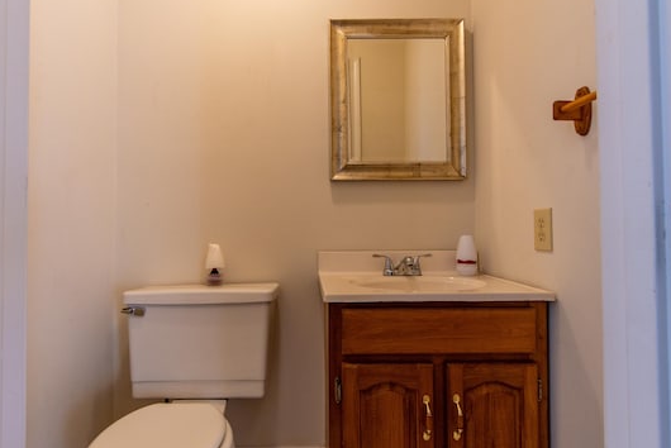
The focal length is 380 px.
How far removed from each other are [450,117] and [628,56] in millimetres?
1221

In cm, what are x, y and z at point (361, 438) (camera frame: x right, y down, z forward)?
(6, 55, 100)

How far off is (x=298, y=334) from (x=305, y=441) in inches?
16.1

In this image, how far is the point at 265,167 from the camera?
1500 mm

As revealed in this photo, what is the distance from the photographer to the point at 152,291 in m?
1.26

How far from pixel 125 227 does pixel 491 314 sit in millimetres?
1326

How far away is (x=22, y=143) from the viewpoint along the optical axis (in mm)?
379

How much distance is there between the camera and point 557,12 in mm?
1006

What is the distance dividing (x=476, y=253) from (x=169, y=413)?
118cm

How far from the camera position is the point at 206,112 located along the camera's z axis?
148 cm

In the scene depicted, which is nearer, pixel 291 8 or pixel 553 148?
pixel 553 148

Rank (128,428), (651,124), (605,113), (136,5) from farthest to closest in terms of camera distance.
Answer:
(136,5), (128,428), (605,113), (651,124)

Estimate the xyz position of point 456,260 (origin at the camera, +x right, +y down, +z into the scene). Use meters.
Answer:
(0.47, 0.14, 1.51)

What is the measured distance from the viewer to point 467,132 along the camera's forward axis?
5.09 feet

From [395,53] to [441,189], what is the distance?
0.57m

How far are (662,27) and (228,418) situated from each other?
5.33 feet

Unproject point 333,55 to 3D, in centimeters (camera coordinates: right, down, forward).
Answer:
(-1, -67, 149)

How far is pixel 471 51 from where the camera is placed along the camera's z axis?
5.11 feet

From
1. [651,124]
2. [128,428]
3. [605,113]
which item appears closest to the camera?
[651,124]

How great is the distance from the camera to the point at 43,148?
3.44 feet

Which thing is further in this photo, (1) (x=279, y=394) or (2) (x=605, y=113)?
(1) (x=279, y=394)

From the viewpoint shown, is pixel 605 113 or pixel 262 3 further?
pixel 262 3

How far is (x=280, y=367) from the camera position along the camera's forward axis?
4.89 ft
